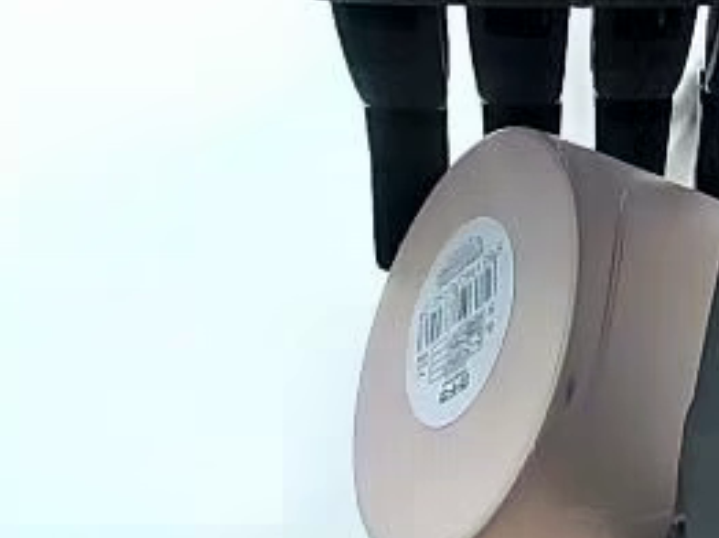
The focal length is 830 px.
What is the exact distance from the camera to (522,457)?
10.4cm

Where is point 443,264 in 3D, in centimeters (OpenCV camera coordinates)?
(1.3, 0.0, 13.6)

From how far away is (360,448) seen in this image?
0.145m

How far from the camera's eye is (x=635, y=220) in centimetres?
10.5

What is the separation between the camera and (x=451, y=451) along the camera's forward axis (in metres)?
0.119

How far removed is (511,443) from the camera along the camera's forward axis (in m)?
0.108

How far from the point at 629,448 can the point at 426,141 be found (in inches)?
2.77

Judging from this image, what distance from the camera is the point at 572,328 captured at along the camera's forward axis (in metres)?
0.105

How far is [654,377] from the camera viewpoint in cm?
10.4

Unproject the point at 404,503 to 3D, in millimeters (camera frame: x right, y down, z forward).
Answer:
(7, 33, 124)

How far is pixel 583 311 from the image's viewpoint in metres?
0.105

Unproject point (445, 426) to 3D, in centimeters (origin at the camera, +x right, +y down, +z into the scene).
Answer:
(1.3, 2.2, 12.2)

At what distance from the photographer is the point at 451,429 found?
121mm
